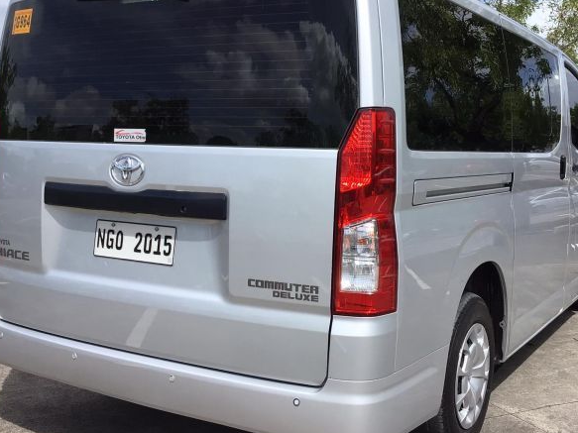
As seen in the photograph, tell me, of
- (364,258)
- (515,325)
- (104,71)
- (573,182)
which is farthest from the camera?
(573,182)

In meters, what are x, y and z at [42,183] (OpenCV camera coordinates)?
(-1.11, -0.15, 3.27)

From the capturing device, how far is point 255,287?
2.72 meters

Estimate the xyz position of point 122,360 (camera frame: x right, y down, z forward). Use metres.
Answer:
(-0.69, 0.59, 3.02)

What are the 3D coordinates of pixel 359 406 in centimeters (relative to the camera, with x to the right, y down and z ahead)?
(25, 68, 260)

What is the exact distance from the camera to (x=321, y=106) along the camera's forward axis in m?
2.61

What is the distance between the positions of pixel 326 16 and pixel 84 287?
1544mm

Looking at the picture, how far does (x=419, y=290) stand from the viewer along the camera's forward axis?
111 inches

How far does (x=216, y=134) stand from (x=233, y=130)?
0.26 ft

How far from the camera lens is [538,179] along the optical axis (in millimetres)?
4216

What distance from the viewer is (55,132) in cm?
326

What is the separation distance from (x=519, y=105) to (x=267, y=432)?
2.36 metres

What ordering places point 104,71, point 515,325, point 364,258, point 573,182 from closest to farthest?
point 364,258 < point 104,71 < point 515,325 < point 573,182

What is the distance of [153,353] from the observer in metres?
2.97

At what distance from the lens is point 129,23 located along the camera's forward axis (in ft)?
10.1

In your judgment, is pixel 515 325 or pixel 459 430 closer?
pixel 459 430

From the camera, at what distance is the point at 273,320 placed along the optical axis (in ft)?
8.82

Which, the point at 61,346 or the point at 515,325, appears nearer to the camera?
the point at 61,346

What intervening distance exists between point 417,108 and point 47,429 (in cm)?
245

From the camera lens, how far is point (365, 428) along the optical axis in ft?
8.57

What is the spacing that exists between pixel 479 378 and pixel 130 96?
6.96 feet

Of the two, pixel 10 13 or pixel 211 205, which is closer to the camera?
pixel 211 205

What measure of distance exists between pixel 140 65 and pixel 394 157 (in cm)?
115
